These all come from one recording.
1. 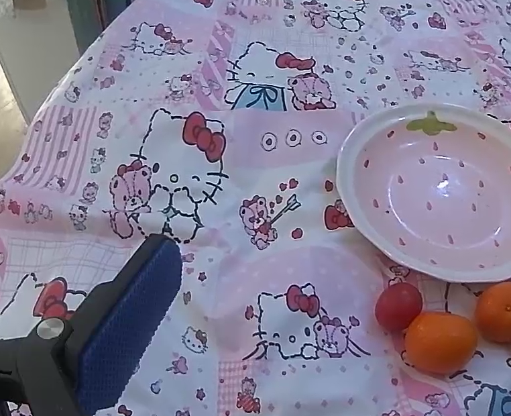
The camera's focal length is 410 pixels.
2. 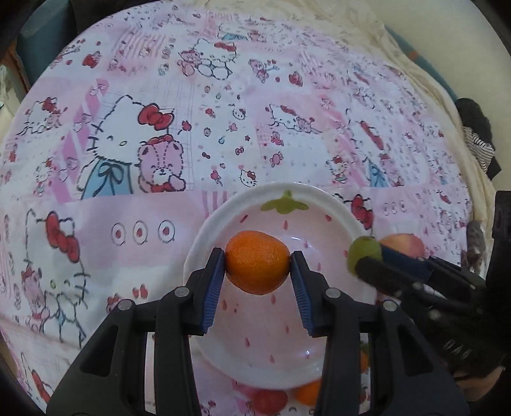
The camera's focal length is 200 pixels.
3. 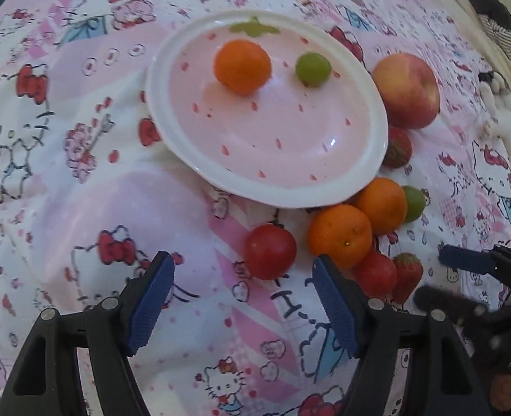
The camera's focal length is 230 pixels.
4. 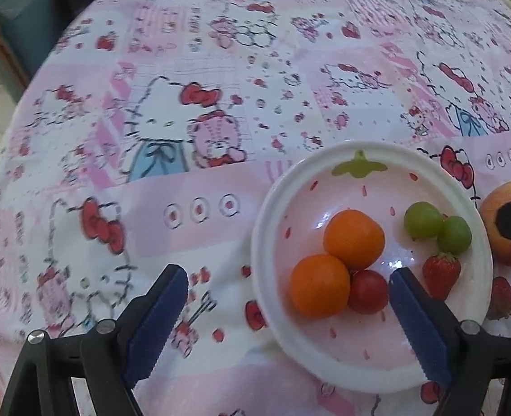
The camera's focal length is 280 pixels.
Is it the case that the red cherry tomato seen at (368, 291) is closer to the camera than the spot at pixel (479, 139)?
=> yes
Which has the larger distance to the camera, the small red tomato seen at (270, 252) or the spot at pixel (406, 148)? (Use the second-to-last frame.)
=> spot at pixel (406, 148)
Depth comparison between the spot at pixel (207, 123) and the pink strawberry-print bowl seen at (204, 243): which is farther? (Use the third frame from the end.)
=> spot at pixel (207, 123)
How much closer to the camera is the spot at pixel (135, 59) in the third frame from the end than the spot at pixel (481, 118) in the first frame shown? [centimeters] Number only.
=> 16.9
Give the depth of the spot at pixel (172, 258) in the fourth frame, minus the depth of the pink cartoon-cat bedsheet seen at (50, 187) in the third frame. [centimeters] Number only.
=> 8.3
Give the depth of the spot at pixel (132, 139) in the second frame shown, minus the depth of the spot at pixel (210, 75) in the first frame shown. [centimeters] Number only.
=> -24.6
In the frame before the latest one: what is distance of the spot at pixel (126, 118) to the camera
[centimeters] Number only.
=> 14.0
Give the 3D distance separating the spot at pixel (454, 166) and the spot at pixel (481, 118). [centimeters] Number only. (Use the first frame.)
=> 5.9
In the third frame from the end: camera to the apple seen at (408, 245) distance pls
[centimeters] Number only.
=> 16.8
